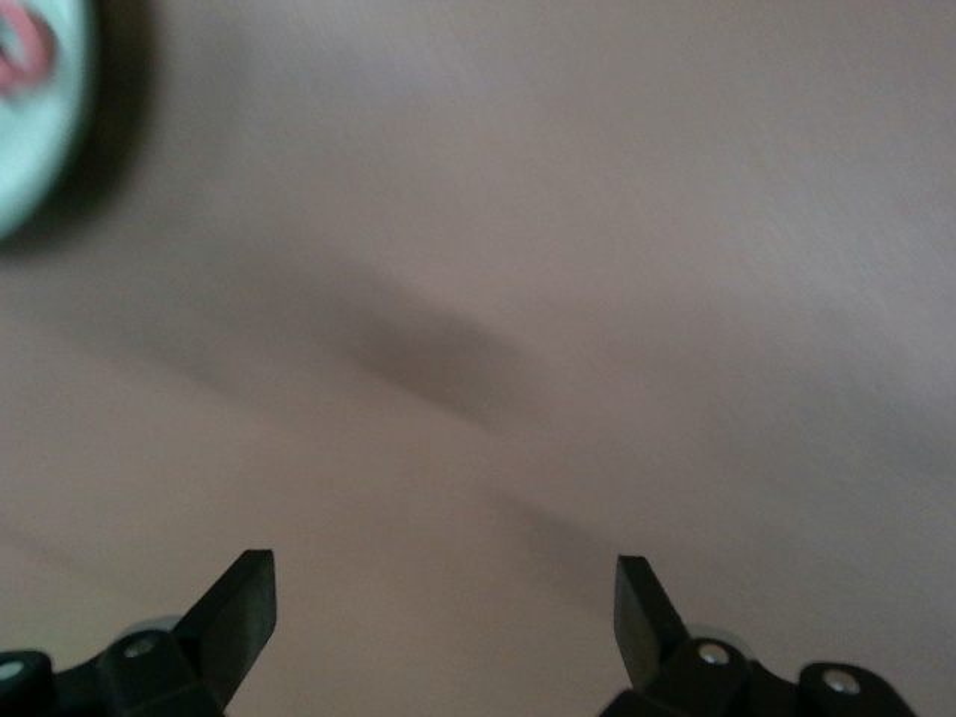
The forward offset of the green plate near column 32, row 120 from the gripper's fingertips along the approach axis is 2.8 inches.
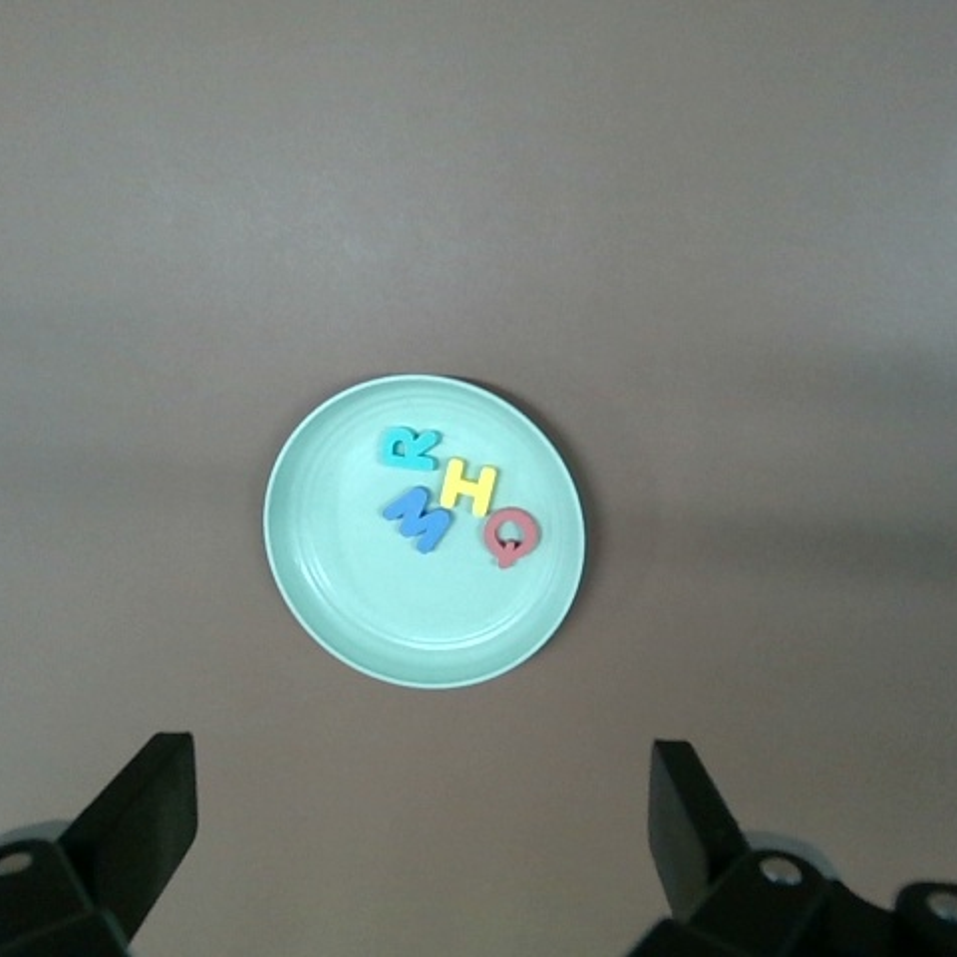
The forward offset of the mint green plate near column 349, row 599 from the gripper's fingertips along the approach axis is 13.4 inches.
